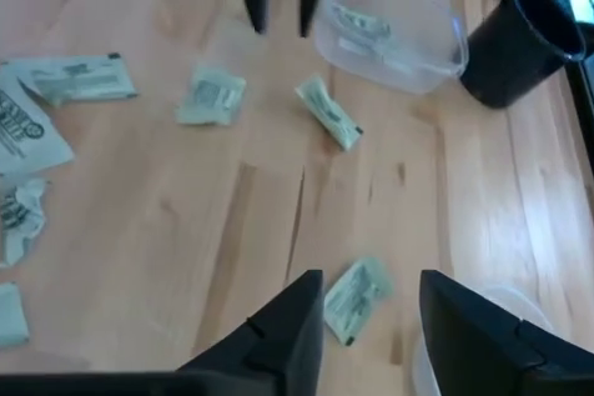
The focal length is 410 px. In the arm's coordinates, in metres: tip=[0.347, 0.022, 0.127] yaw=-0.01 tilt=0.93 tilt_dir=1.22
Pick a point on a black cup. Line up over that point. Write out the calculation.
Black cup: at (525, 41)
Where the gripper would land: (256, 366)
Gap right in the image ≈ 0.201 m
Gap up in the image ≈ 0.286 m
Image right, in the arm's axes = (cos(yaw), sin(yaw)) = (cos(-0.01), sin(-0.01)) = (1.000, -0.010)
Image up, in the arm's axes = (-sin(yaw), cos(yaw)) = (0.010, 1.000)
Move = gap right × image right + gap up × image up = 0.201 × (1.000, -0.010) + 0.286 × (0.010, 1.000) = (0.204, 0.284) m
Goal = tip + move = (0.347, 0.022) + (0.204, 0.284) = (0.551, 0.306) m
Length of the move = √(0.204² + 0.284²) = 0.350 m
Lined up to begin with (within 0.02 m)? 0.350 ≥ 0.02, so no
